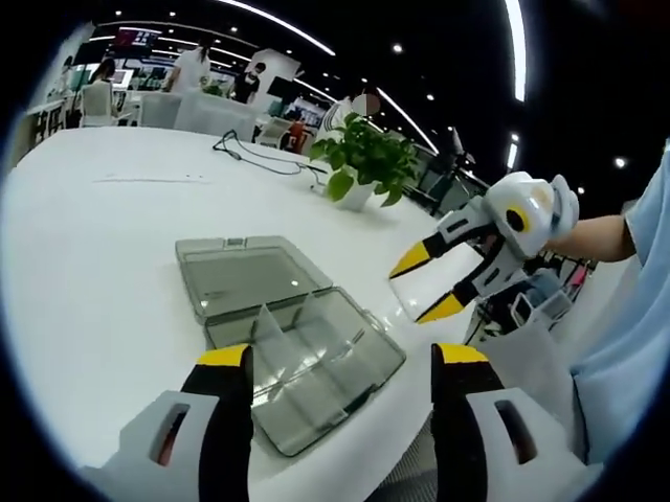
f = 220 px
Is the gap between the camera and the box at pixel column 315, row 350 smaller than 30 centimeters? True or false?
true
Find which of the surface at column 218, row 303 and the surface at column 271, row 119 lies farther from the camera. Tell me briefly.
The surface at column 271, row 119, I'd say.
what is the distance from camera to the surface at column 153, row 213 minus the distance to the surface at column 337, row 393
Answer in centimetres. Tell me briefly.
6.4 centimeters farther.
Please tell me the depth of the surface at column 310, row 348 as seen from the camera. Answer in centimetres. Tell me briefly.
21.5 centimeters, roughly.
